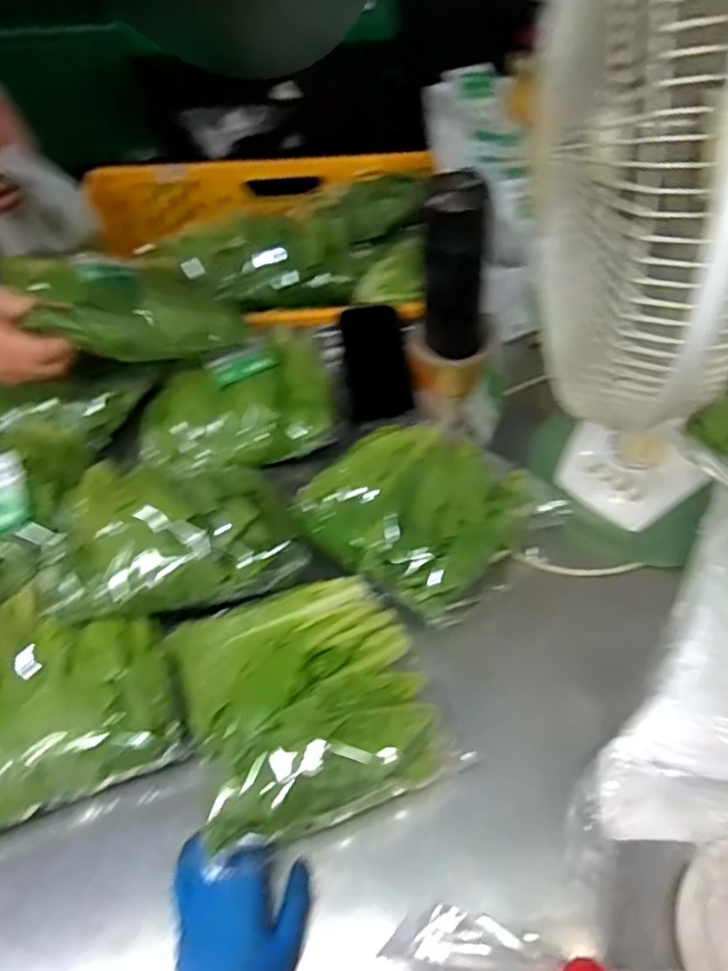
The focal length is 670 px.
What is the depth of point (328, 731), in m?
0.484
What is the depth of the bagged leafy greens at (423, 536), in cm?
60.2
